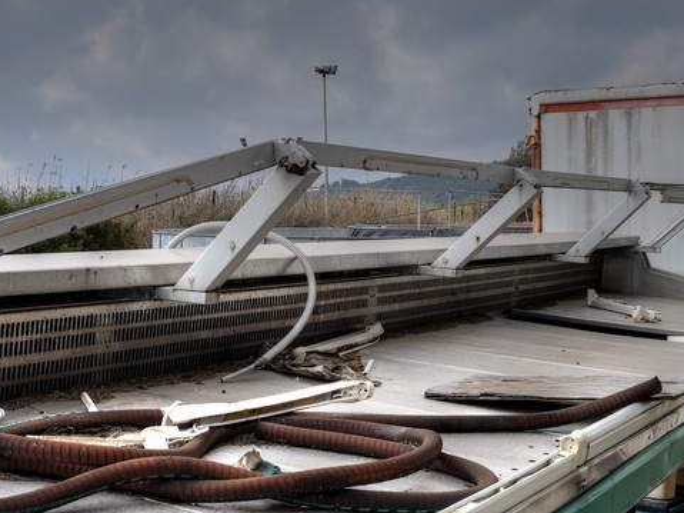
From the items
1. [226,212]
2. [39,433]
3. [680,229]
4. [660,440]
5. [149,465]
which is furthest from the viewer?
[226,212]

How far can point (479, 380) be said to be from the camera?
10.2ft

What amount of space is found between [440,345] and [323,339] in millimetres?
529

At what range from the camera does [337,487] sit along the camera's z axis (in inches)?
71.2

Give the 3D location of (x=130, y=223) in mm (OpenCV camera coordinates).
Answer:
(-2714, -419, 12418)

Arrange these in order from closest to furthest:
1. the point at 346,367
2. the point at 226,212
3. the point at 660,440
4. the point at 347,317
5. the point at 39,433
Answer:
the point at 39,433 → the point at 660,440 → the point at 346,367 → the point at 347,317 → the point at 226,212

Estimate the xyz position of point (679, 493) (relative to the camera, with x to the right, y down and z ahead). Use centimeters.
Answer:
(177, 125, 527)

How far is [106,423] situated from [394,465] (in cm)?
79

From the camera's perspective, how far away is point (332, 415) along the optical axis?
2.45m

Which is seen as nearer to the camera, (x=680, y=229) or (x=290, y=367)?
(x=290, y=367)

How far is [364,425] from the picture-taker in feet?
7.65

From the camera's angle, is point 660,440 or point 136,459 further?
point 660,440

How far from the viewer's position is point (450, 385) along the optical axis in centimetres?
307

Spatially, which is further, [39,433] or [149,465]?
[39,433]

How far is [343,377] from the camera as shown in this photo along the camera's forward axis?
3.09 m

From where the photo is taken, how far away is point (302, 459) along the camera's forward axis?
220cm

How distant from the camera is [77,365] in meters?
2.77

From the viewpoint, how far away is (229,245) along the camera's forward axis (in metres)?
2.86

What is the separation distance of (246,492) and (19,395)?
1.11m

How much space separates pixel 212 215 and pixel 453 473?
9.72 meters

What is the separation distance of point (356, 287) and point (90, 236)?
7791 mm

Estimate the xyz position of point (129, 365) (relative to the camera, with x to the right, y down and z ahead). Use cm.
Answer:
(-64, 33, 293)

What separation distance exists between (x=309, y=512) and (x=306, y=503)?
2 cm
